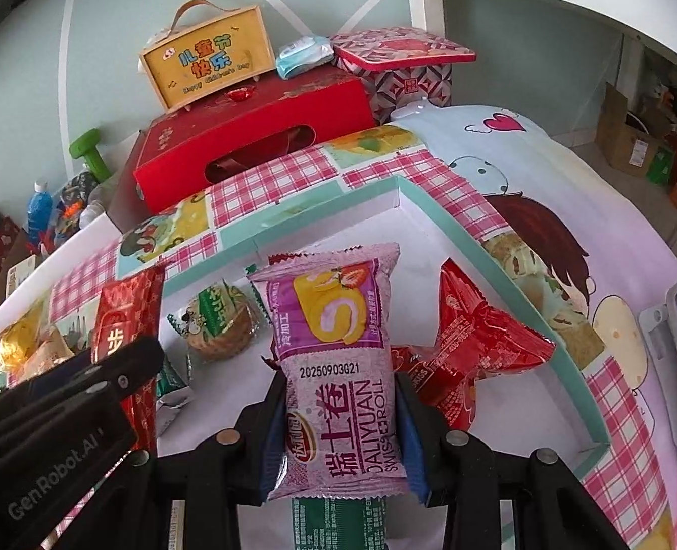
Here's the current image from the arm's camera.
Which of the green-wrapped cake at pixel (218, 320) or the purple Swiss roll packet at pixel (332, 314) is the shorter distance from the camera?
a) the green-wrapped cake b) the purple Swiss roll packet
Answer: b
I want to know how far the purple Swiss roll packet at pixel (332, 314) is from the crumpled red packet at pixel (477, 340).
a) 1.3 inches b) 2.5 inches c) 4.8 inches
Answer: b
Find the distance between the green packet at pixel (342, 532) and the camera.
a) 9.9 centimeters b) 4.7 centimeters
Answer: a
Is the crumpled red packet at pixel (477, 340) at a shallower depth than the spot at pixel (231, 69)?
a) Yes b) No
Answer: a
